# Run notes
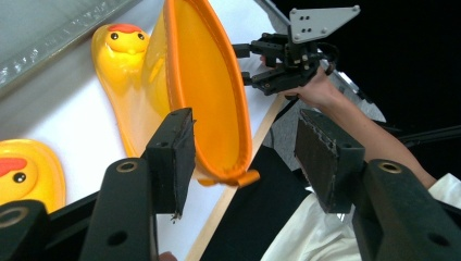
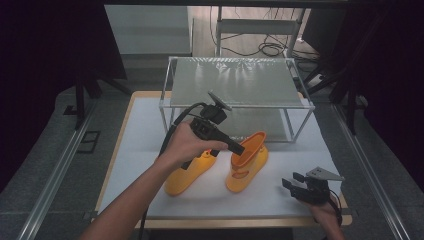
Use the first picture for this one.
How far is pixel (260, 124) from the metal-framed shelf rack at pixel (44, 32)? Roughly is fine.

Around 32cm.

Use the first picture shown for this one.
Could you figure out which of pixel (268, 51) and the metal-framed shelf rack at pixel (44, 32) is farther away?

Pixel (268, 51).

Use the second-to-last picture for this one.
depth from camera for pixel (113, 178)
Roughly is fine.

Around 7cm.

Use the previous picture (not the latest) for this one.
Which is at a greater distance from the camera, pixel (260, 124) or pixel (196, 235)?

Pixel (260, 124).

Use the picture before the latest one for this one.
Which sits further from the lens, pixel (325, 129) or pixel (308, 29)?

Pixel (308, 29).

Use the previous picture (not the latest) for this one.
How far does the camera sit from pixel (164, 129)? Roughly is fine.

Around 9cm.

